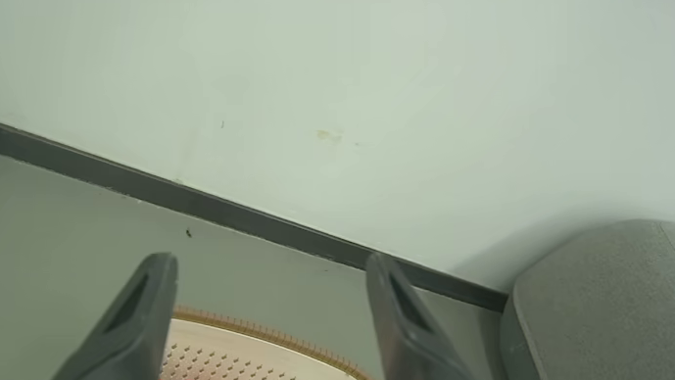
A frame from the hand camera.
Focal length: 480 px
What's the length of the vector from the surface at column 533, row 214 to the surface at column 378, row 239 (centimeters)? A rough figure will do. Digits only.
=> 22
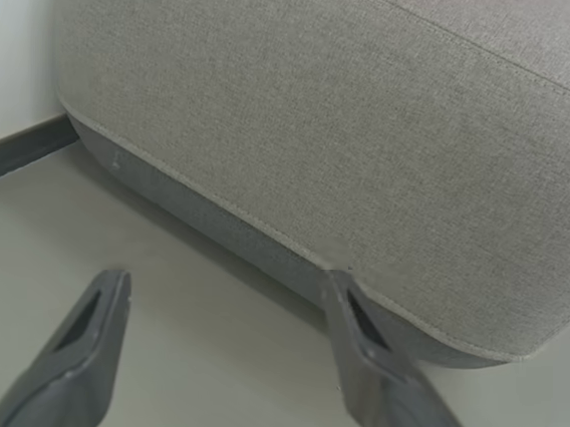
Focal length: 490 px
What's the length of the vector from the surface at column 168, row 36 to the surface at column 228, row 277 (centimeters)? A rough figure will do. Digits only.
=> 26
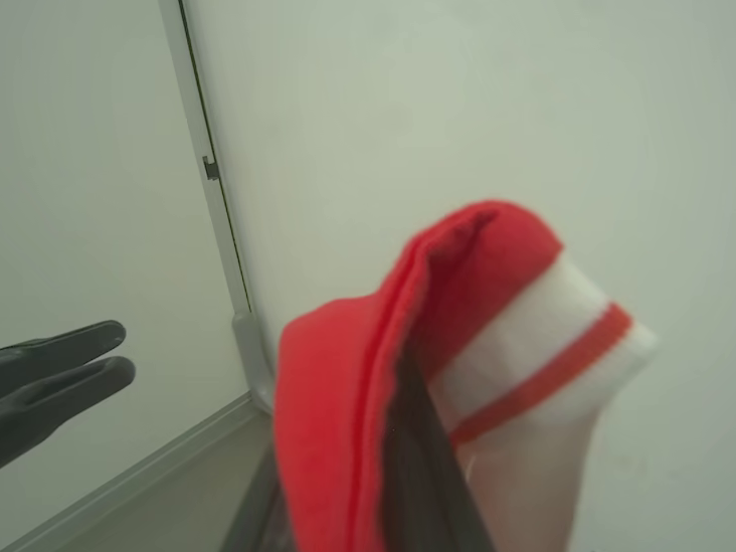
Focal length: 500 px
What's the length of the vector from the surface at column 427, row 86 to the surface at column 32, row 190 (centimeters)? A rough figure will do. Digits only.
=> 47
